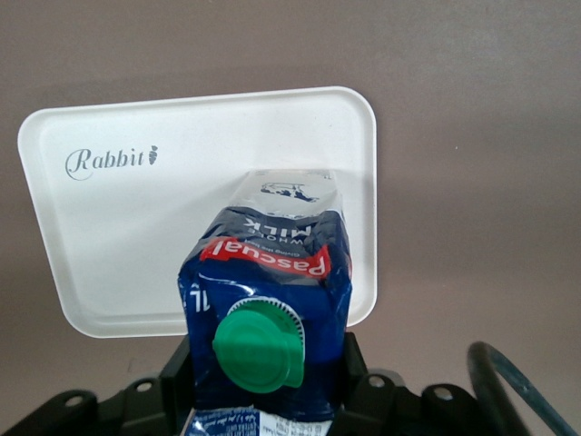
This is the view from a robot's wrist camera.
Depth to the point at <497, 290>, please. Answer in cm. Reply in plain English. From the viewpoint of this photo, the point at <497, 290> is 33.6 centimetres away.
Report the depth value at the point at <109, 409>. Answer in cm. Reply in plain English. From where the picture was taken, the point at <109, 409> is about 10.9 centimetres away.
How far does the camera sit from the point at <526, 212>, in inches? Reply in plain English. The point at <526, 212> has a depth from the camera of 12.4 inches.
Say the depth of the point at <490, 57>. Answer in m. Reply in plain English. The camera sees the point at <490, 57> at a depth of 0.281 metres.
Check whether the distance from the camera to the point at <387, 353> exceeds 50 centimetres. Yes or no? No
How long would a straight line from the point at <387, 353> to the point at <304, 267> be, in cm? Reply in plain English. The 3D distance between the point at <387, 353> and the point at <304, 267> comes to 27.5 centimetres.
